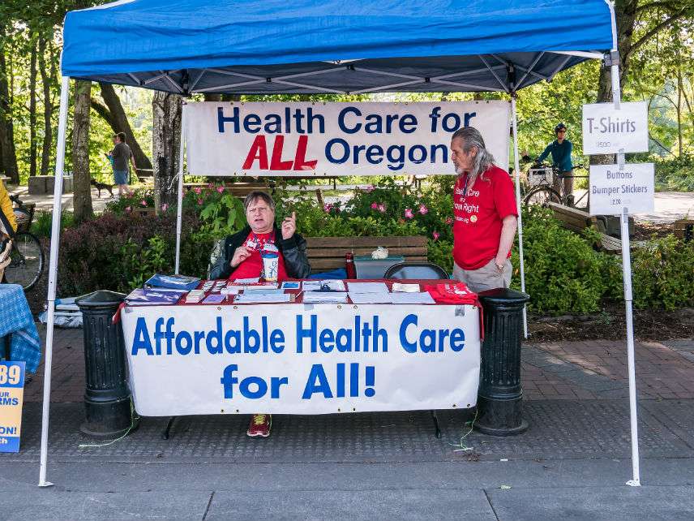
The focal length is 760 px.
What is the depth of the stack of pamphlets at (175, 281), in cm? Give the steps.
Opposite edges: (146, 280), (199, 284)
Physical size ≈ 36.9 cm
Size in the image = √((199 − 146)² + (284 − 280)²) = 53 px
Distance = focal length × physical size / size in the image = 760 × 36.9 / 53 = 529.1 cm
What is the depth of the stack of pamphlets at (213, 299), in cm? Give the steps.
Opposite edges: (203, 299), (224, 299)
Physical size ≈ 13.3 cm
Size in the image = 224 − 203 = 21 px
Distance = focal length × physical size / size in the image = 760 × 13.3 / 21 = 481.3 cm
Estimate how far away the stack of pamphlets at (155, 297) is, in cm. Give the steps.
Opposite edges: (126, 297), (181, 296)
Physical size ≈ 34.7 cm
Size in the image = √((181 − 126)² + (297 − 296)²) = 55 px
Distance = focal length × physical size / size in the image = 760 × 34.7 / 55 = 479.5 cm
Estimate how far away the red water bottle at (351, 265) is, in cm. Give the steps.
Opposite edges: (348, 252), (352, 279)
Physical size ≈ 24.8 cm
Size in the image = √((352 − 348)² + (279 − 252)²) = 27 px
Distance = focal length × physical size / size in the image = 760 × 24.8 / 27 = 698.1 cm
